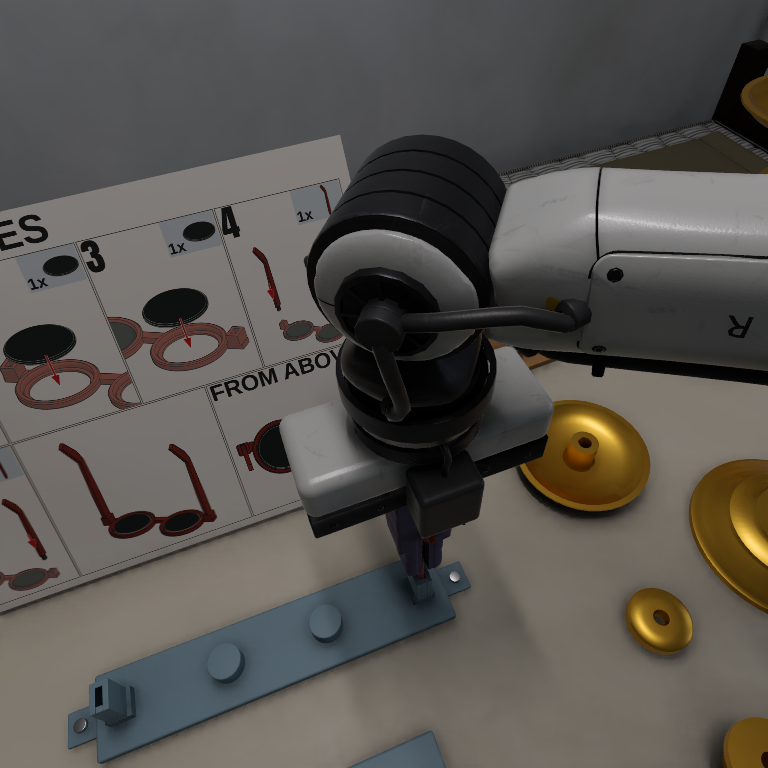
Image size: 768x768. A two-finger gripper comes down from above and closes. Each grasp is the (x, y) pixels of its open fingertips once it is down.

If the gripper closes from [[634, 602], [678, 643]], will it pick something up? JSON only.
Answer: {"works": false, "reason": "too_narrow"}

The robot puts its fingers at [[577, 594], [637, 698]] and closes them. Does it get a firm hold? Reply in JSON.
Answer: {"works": false, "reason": "misses"}

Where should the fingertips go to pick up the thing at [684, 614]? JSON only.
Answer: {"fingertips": [[620, 586], [694, 661]]}

